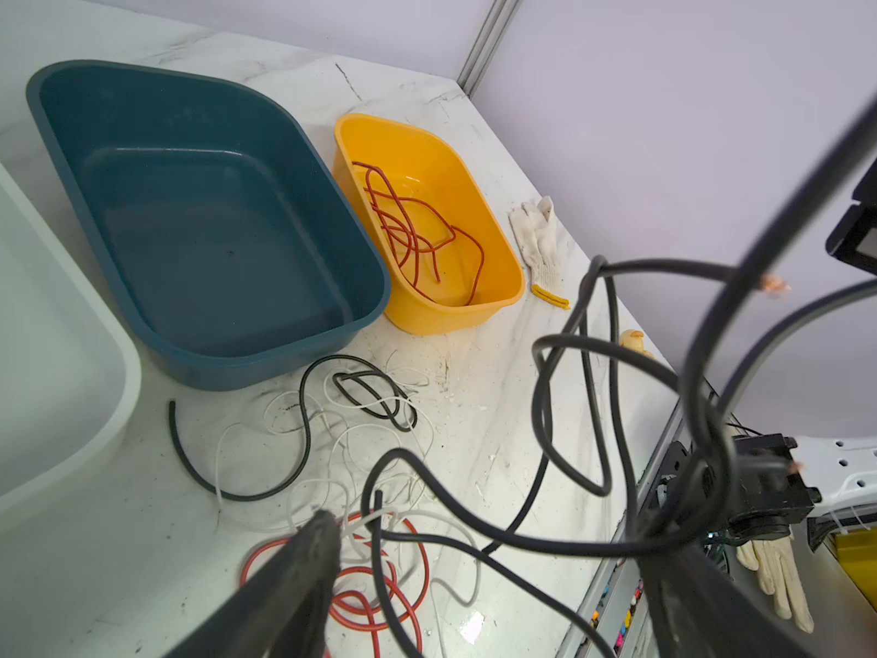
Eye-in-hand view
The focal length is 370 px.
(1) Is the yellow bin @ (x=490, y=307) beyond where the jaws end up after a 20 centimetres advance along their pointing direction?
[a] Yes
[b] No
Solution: [a]
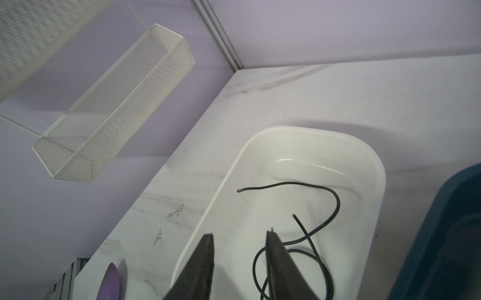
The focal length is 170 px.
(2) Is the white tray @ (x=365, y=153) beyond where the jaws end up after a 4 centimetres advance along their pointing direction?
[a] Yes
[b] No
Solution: [a]
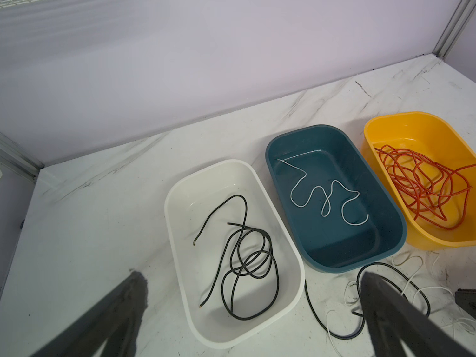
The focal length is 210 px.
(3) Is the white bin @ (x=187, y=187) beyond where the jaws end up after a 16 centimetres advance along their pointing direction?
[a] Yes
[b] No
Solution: [a]
